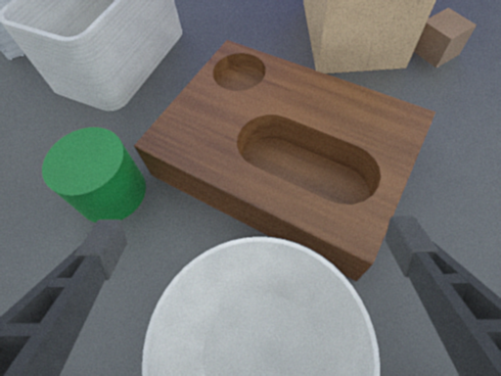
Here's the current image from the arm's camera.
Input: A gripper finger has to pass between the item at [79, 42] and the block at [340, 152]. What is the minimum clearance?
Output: ~50 mm.
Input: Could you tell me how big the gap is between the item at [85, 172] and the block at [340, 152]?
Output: ~4 mm.
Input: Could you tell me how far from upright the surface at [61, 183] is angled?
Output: ~90 deg.
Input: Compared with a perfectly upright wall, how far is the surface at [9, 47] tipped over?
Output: ~0 deg.
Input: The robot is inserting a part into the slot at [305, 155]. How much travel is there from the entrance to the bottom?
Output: ~20 mm.
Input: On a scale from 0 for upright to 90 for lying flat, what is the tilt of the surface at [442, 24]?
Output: ~90 deg.
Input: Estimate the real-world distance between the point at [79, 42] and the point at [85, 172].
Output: ~73 mm.
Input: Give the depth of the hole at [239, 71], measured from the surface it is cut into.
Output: ~9 mm.
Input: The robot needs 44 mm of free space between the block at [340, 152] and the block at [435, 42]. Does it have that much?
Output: Yes.
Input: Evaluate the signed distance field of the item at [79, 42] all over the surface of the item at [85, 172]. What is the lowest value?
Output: ~43 mm.
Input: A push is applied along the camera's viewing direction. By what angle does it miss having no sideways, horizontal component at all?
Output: ~29 deg.
